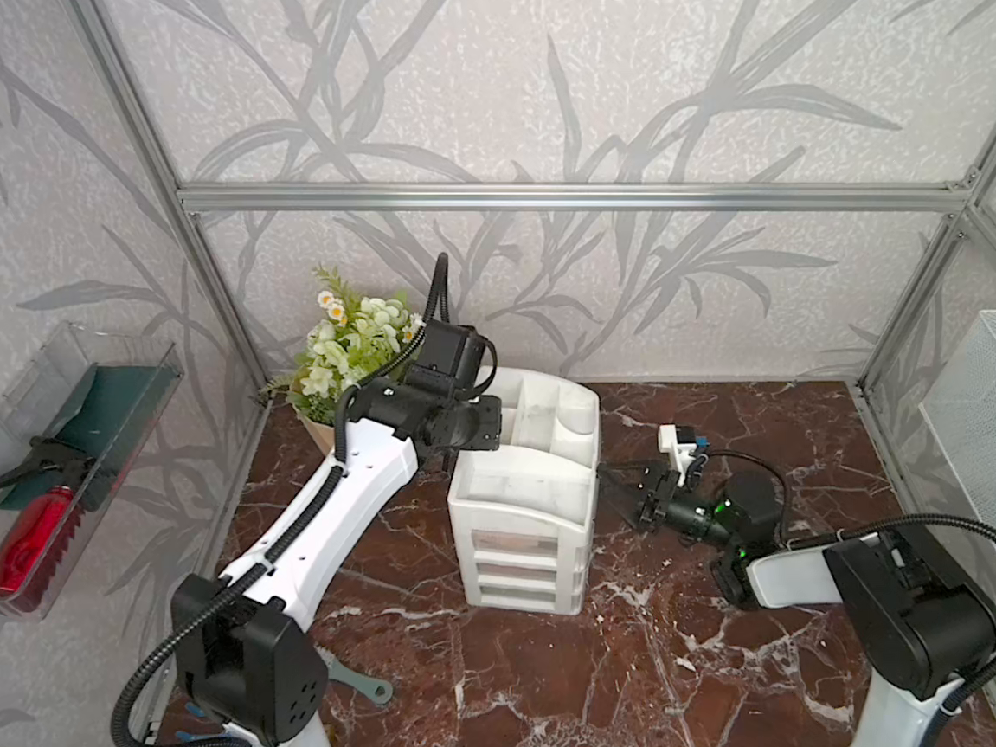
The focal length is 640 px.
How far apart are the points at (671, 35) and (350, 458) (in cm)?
69.0
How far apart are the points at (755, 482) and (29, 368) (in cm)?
83.1
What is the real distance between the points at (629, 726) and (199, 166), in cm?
99.8
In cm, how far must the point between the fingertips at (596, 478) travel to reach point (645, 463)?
8.4
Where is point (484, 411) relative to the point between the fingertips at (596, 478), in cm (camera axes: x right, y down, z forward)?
-14.2, -8.5, -11.1
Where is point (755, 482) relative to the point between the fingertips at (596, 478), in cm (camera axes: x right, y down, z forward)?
17.8, -0.2, -10.7
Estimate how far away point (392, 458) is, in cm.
54.2
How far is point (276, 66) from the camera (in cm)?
83.9
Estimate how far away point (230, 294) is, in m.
1.093
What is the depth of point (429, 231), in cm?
103.3
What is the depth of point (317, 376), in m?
0.848
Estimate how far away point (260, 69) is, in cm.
84.2
